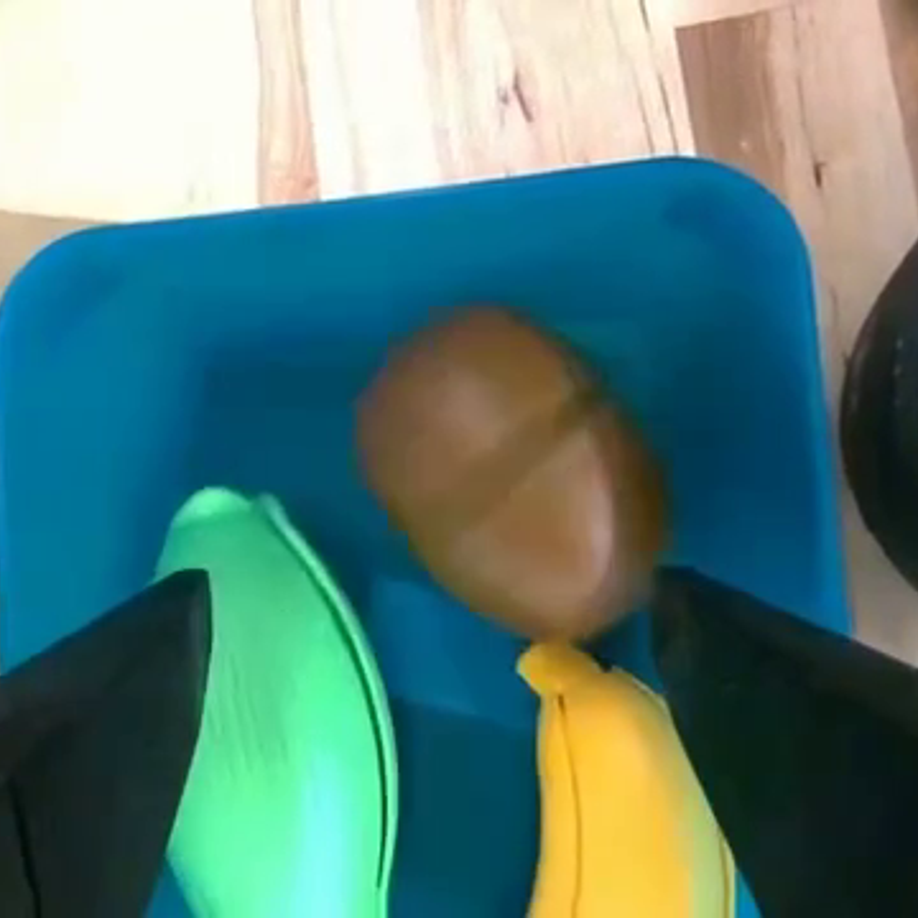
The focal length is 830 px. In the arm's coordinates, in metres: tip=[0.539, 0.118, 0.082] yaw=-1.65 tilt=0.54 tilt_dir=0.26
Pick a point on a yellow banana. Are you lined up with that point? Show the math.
Yellow banana: at (628, 791)
Where the gripper would land: (469, 598)
Offset right in the image ≈ 0.028 m
Offset up in the image ≈ -0.035 m
Image right, in the arm's axes = (cos(yaw), sin(yaw)) = (cos(-1.65), sin(-1.65)) = (-0.079, -0.997)
Image up, in the arm's axes = (-sin(yaw), cos(yaw)) = (0.997, -0.079)
Move = offset right × image right + offset up × image up = 0.028 × (-0.079, -0.997) + (-0.035) × (0.997, -0.079) = (-0.037, -0.025) m
New position = tip + move = (0.539, 0.118) + (-0.037, -0.025) = (0.502, 0.093) m
Distance to move = √((-0.037)² + (-0.025)²) = 0.045 m
Lined up (within 0.02 m)? 0.045 ≥ 0.02, so no
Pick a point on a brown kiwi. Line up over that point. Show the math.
Brown kiwi: at (513, 490)
Where the gripper would land: (469, 598)
Offset right in the image ≈ 0.009 m
Offset up in the image ≈ 0.019 m
Image right, in the arm's axes = (cos(yaw), sin(yaw)) = (cos(-1.65), sin(-1.65)) = (-0.079, -0.997)
Image up, in the arm's axes = (-sin(yaw), cos(yaw)) = (0.997, -0.079)
Move = offset right × image right + offset up × image up = 0.009 × (-0.079, -0.997) + 0.019 × (0.997, -0.079) = (0.018, -0.010) m
New position = tip + move = (0.539, 0.118) + (0.018, -0.010) = (0.557, 0.108) m
Distance to move = √(0.018² + (-0.010)²) = 0.021 m
Lined up before the move (within 0.02 m)? 0.021 ≥ 0.02, so no
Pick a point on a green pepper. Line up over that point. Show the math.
Green pepper: at (284, 705)
Where the gripper would land: (469, 598)
Offset right in the image ≈ -0.032 m
Offset up in the image ≈ -0.019 m
Image right, in the arm's axes = (cos(yaw), sin(yaw)) = (cos(-1.65), sin(-1.65)) = (-0.079, -0.997)
Image up, in the arm's axes = (-sin(yaw), cos(yaw)) = (0.997, -0.079)
Move = offset right × image right + offset up × image up = -0.032 × (-0.079, -0.997) + (-0.019) × (0.997, -0.079) = (-0.016, 0.033) m
New position = tip + move = (0.539, 0.118) + (-0.016, 0.033) = (0.523, 0.151) m
Distance to move = √((-0.016)² + 0.033²) = 0.037 m
Lined up before the move (within 0.02 m)? 0.037 ≥ 0.02, so no
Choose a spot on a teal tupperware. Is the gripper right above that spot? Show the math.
Teal tupperware: at (401, 332)
Where the gripper would land: (469, 598)
Offset right in the image ≈ -0.013 m
Offset up in the image ≈ 0.053 m
Image right, in the arm's axes = (cos(yaw), sin(yaw)) = (cos(-1.65), sin(-1.65)) = (-0.079, -0.997)
Image up, in the arm's axes = (-sin(yaw), cos(yaw)) = (0.997, -0.079)
Move = offset right × image right + offset up × image up = -0.013 × (-0.079, -0.997) + 0.053 × (0.997, -0.079) = (0.054, 0.009) m
New position = tip + move = (0.539, 0.118) + (0.054, 0.009) = (0.593, 0.127) m
Distance to move = √(0.054² + 0.009²) = 0.055 m
Lined up (within 0.02 m)? 0.055 ≥ 0.02, so no
